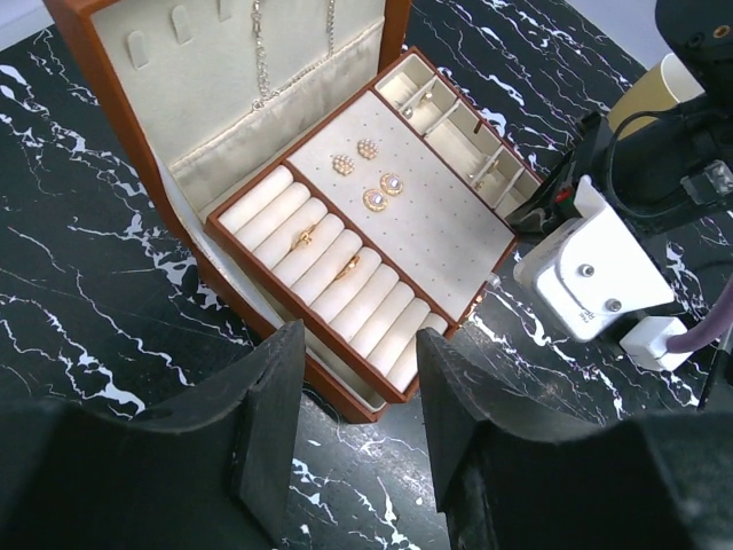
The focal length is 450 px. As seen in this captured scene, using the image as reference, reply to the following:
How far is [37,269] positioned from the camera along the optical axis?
12.96 inches

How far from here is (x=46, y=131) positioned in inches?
14.28

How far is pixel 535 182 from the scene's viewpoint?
34.7 cm

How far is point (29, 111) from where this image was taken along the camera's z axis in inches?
14.33

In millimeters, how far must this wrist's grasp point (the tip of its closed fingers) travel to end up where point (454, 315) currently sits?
153

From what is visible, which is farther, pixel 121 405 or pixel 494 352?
pixel 494 352

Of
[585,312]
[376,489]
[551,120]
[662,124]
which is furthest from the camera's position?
[551,120]

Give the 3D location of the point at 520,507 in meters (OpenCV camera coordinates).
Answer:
(0.020, 0.030, 0.058)

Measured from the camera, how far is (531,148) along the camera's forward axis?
500 mm

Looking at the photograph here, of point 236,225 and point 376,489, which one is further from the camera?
point 376,489

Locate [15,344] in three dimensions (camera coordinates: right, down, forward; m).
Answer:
(-0.248, 0.046, 0.311)

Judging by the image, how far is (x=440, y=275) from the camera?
295mm

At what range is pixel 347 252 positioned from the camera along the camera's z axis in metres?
0.277

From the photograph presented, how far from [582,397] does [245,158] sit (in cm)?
36.5

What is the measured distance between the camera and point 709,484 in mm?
31

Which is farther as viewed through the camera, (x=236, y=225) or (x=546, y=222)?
(x=236, y=225)

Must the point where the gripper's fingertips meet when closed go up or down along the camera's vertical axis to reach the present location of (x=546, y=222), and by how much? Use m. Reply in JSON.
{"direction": "up", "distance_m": 0.049}

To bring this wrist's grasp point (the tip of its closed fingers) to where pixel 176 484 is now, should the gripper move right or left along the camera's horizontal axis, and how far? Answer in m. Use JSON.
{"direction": "left", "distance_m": 0.022}

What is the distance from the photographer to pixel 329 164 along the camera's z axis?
0.288m

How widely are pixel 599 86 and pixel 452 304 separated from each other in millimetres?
450

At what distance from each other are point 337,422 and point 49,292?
0.775 feet

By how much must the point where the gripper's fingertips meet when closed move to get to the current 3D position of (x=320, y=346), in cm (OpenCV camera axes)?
(-2.9, 2.4, 14.1)

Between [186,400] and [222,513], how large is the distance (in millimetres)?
22

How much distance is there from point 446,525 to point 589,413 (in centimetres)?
37.8

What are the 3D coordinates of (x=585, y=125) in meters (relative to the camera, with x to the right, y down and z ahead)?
(0.131, -0.093, 0.267)

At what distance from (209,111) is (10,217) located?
195mm

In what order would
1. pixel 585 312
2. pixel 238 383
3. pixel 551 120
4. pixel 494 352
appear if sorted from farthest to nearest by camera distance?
pixel 551 120
pixel 494 352
pixel 585 312
pixel 238 383
